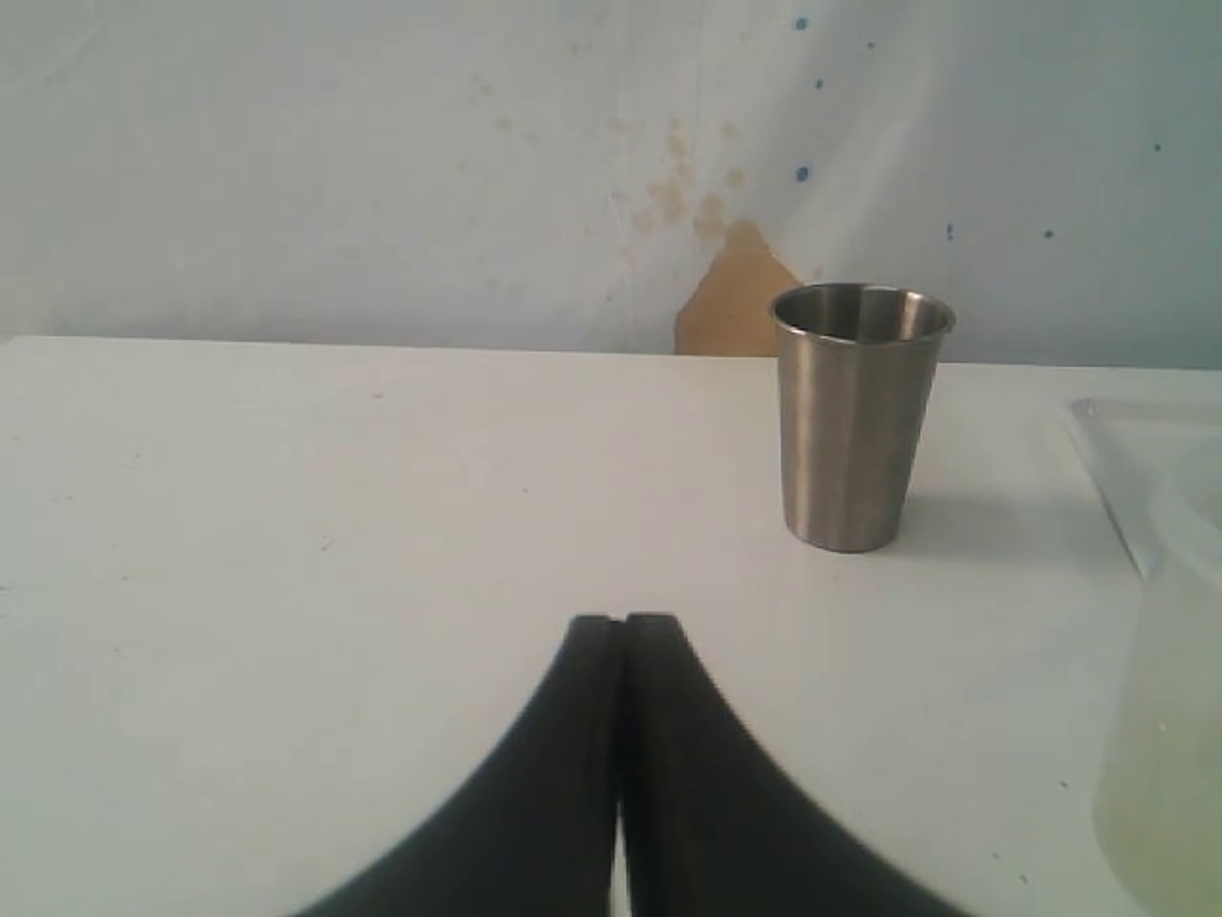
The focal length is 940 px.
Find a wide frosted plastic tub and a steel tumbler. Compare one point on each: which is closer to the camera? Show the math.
Wide frosted plastic tub: pixel (1165, 707), depth ≈ 27.7 cm
Steel tumbler: pixel (862, 413), depth ≈ 43.8 cm
Compare the depths: 27.7 < 43.8
Closer to the camera: wide frosted plastic tub
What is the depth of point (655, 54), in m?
0.664
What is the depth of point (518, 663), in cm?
40.3
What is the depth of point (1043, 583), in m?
0.456
